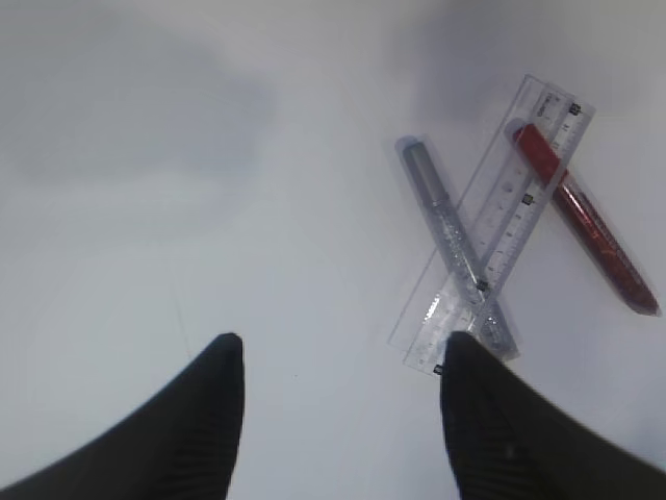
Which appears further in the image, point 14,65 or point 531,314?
point 531,314

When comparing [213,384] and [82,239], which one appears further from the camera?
[82,239]

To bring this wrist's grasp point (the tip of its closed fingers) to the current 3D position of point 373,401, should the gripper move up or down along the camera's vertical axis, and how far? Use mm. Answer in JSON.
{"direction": "down", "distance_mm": 61}

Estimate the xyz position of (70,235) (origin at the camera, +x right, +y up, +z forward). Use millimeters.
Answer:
(-129, -1, 252)

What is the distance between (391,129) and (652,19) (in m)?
0.149

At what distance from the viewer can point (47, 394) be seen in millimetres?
263

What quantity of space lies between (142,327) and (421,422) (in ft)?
0.527

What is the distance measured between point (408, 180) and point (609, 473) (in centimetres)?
20.8

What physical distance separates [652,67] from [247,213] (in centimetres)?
22.6

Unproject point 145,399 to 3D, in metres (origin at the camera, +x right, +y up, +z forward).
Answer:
(-0.098, -0.087, 0.270)

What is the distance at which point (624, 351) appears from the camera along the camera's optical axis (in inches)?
11.70

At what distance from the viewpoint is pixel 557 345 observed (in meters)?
0.292

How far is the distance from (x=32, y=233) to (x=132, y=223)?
0.153 feet

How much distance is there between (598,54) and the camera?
268mm

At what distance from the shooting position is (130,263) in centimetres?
25.8

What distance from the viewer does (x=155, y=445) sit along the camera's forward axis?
75 millimetres

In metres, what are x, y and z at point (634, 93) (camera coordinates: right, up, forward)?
(0.159, 0.074, 0.274)

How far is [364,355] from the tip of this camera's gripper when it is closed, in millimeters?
163

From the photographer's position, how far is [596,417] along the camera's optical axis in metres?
0.302

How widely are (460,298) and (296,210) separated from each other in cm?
10.1

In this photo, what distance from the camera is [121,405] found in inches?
10.57

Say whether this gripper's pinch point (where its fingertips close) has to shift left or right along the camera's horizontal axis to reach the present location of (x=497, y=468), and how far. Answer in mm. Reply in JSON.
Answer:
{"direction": "right", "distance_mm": 25}

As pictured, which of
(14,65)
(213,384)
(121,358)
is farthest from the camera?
(121,358)

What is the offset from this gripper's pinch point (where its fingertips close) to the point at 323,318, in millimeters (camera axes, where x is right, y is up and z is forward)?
(-8, -14, 153)

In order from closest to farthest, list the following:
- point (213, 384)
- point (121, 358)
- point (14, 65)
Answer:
1. point (213, 384)
2. point (14, 65)
3. point (121, 358)

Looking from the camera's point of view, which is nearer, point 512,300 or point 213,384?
point 213,384

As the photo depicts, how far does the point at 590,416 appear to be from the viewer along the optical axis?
30.1cm
